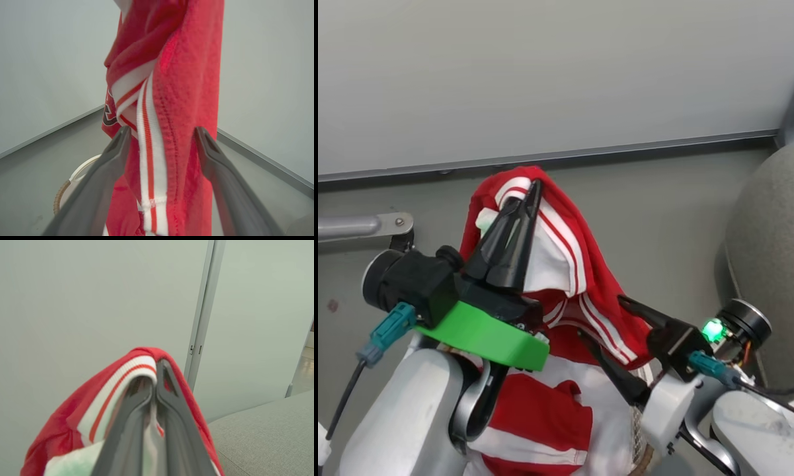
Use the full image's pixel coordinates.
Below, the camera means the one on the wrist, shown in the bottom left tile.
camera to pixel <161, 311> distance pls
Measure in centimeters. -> 66 cm.
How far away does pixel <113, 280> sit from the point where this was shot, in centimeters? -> 54 cm.
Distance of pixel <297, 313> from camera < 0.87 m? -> No.
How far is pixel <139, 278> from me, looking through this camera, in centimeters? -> 58 cm.
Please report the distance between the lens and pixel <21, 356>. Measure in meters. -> 0.46 m.
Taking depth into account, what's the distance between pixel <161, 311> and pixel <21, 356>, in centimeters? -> 41 cm.
